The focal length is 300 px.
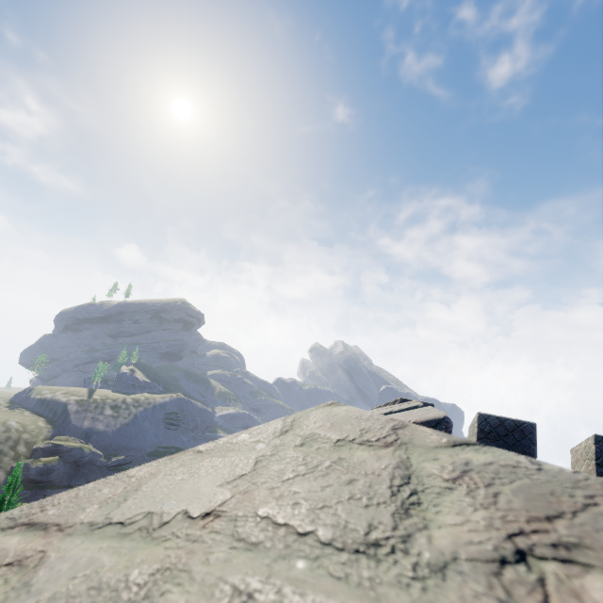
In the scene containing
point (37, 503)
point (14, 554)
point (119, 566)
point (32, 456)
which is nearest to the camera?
point (119, 566)

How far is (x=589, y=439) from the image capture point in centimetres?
751

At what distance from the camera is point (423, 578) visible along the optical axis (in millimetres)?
252

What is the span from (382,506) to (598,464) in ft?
34.2

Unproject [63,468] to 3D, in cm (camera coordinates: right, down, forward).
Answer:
(-5903, 4150, 7481)

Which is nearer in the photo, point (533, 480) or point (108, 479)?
point (533, 480)

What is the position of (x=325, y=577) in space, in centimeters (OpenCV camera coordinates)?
(2, 25, 27)

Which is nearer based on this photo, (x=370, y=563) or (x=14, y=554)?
(x=370, y=563)

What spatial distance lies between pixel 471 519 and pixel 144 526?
404 mm

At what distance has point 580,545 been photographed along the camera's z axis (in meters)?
0.26

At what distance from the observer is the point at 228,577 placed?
292 millimetres

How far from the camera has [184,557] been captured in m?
0.33

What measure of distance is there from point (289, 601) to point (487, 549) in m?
0.18

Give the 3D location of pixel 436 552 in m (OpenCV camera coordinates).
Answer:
(0.12, 0.23, 0.28)

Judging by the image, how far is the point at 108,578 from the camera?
0.32 m

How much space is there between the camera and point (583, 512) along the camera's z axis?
0.95 feet

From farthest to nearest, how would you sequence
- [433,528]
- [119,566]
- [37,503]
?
[37,503] > [119,566] > [433,528]

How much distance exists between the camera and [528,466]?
0.38 meters

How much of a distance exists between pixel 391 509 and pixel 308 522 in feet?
0.32

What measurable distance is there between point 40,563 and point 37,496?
10188 cm

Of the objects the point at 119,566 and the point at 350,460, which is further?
the point at 350,460

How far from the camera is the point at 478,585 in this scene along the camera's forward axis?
0.24 m

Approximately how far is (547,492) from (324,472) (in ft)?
0.89
